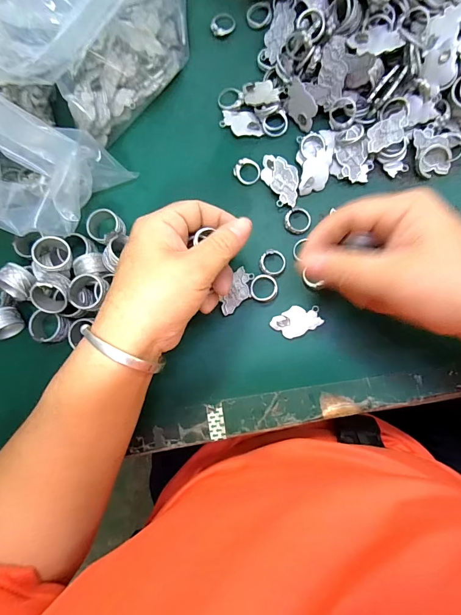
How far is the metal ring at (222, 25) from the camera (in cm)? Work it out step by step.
Edges: (209, 25), (236, 25)
Actual size ≈ 2.3 cm
Size in pixels = 236 - 209 = 27 px
Focal length ≈ 350 px
Distance = focal length · actual size / size in pixels = 350 · 2.3 / 27 = 29.8 cm
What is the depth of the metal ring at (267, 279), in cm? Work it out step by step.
Edges: (264, 274), (264, 303)
Actual size ≈ 2.3 cm
Size in pixels = 303 - 274 = 29 px
Distance = focal length · actual size / size in pixels = 350 · 2.3 / 29 = 27.8 cm
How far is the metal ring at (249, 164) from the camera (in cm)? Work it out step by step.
Edges: (246, 157), (246, 186)
Actual size ≈ 2.3 cm
Size in pixels = 186 - 157 = 29 px
Distance = focal length · actual size / size in pixels = 350 · 2.3 / 29 = 27.8 cm
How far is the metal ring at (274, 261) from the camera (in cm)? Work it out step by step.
Edges: (272, 249), (273, 276)
Actual size ≈ 2.2 cm
Size in pixels = √((273 - 272)² + (276 - 249)²) = 27 px
Distance = focal length · actual size / size in pixels = 350 · 2.2 / 27 = 28.5 cm
